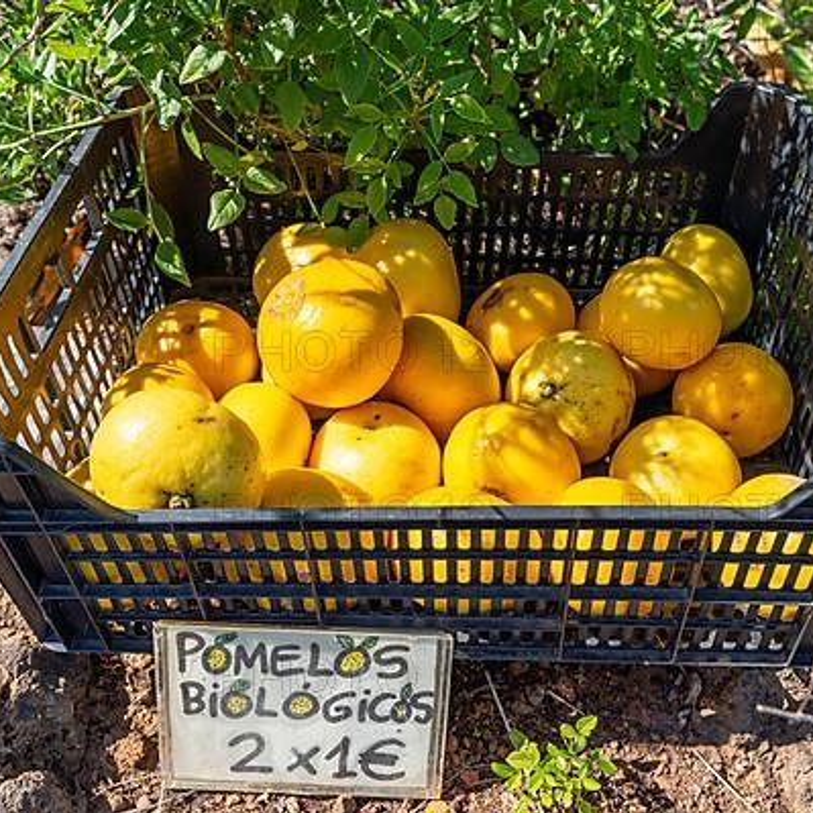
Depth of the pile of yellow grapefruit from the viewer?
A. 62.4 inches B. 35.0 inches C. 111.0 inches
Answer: B. 35.0 inches
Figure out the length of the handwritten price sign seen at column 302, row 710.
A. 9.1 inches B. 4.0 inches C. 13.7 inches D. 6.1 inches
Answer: D. 6.1 inches
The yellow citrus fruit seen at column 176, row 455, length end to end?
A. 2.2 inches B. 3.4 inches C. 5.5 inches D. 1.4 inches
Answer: B. 3.4 inches
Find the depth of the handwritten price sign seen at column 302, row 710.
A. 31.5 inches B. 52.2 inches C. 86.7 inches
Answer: A. 31.5 inches
